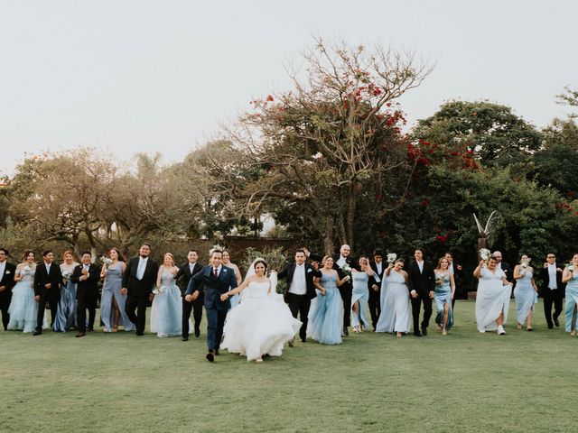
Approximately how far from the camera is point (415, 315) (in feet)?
44.9

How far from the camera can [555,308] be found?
15.6 metres

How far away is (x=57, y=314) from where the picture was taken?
563 inches

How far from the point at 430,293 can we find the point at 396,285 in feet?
2.52

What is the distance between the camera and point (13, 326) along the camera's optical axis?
1447 cm

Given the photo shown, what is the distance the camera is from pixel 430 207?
3027cm

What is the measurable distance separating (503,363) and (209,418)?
5.17 meters

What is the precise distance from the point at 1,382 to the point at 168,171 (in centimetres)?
2505

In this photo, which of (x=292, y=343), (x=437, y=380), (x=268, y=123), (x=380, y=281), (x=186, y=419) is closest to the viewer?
(x=186, y=419)

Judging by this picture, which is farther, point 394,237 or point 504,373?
point 394,237

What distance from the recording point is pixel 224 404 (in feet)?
22.4

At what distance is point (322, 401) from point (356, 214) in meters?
23.3

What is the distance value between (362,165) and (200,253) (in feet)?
28.1

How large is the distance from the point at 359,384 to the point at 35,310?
8.99 meters

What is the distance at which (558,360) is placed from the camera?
10125 millimetres

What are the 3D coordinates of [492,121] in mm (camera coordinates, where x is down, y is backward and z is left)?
(-6018, -42312, -12863)

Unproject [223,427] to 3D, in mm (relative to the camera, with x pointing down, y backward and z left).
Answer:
(1865, -5926, 579)

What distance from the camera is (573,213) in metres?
30.0

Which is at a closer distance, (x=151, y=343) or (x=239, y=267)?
(x=151, y=343)

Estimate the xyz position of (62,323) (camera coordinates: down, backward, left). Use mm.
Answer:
(2285, -14305, 4831)

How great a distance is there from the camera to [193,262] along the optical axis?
1363cm

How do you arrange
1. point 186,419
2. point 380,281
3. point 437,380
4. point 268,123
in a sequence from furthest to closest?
point 268,123, point 380,281, point 437,380, point 186,419
